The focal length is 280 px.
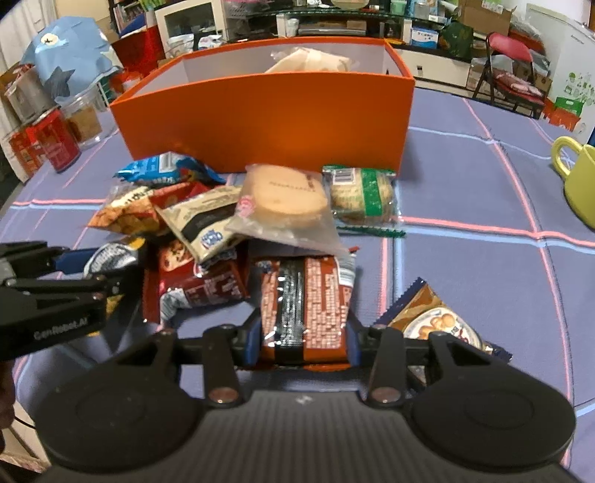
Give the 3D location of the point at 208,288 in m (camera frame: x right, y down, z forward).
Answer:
(-0.062, 0.026, 0.165)

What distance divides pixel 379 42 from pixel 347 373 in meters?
0.35

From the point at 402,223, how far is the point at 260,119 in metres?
0.14

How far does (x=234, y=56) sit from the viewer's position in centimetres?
30.1

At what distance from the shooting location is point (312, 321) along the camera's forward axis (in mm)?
122

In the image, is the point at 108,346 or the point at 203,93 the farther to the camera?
the point at 203,93

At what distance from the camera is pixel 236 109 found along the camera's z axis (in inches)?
8.04

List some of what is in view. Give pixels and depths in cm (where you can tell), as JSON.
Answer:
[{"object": "brown wafer pack", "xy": [303, 301], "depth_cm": 12.9}, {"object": "clear-wrapped round biscuit", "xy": [286, 196]}]

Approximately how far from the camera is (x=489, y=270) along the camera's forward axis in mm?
185

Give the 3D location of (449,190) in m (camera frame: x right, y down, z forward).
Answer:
(0.136, -0.054, 0.239)

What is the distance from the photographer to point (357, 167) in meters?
0.24

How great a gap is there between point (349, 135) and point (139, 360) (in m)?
0.21

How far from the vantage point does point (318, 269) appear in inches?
5.48

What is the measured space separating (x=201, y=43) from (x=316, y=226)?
5.740 feet

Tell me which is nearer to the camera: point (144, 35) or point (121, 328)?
point (121, 328)

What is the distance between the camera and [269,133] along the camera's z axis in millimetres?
221

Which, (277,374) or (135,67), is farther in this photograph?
(135,67)

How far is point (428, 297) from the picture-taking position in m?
0.16
